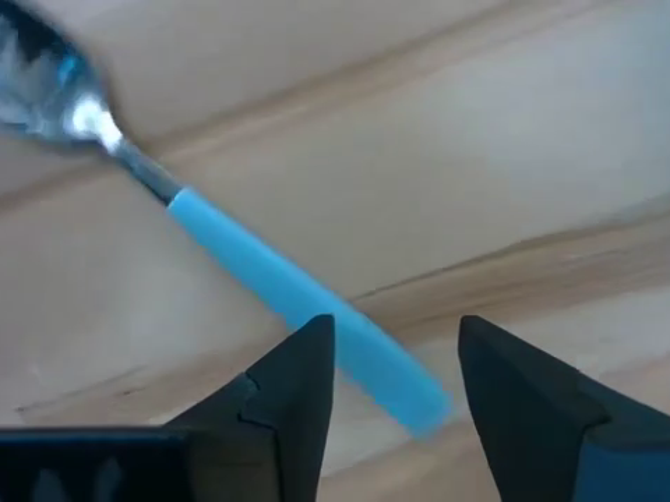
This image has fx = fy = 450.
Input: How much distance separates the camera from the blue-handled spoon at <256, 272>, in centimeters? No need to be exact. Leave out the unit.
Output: 12
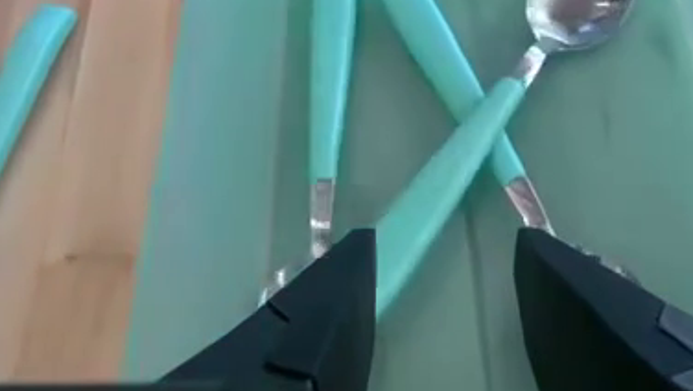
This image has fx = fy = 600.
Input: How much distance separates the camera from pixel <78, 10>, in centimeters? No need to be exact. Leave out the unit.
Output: 31
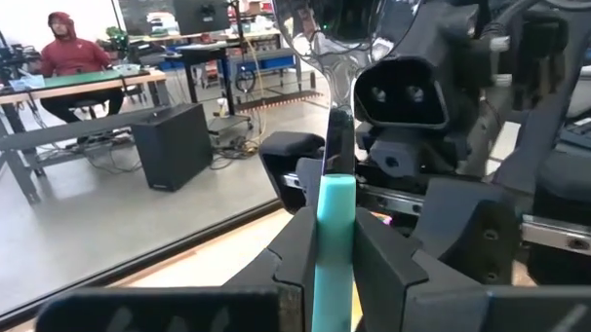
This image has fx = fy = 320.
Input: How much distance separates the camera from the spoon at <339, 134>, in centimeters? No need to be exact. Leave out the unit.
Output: 10
